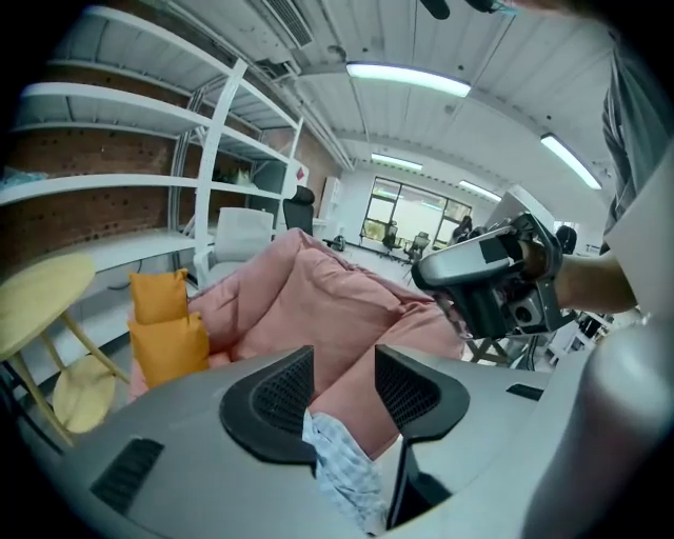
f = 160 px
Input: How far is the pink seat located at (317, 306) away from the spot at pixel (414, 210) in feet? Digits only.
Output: 18.5
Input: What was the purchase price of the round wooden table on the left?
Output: The photo cannot show that.
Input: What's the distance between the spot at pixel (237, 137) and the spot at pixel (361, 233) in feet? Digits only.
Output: 15.7
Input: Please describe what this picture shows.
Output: A wide-angle view from a gripper shows a large pink seat with orange cushions in a bright room with white shelves against a brick wall, while a person's arm with a mechanical device attached is visible on the right.
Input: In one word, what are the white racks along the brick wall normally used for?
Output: Storage
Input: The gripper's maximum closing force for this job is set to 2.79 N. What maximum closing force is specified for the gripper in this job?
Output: The maximum closing force is set to 2.79 N.
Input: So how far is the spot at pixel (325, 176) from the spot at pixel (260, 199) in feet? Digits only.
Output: 9.8
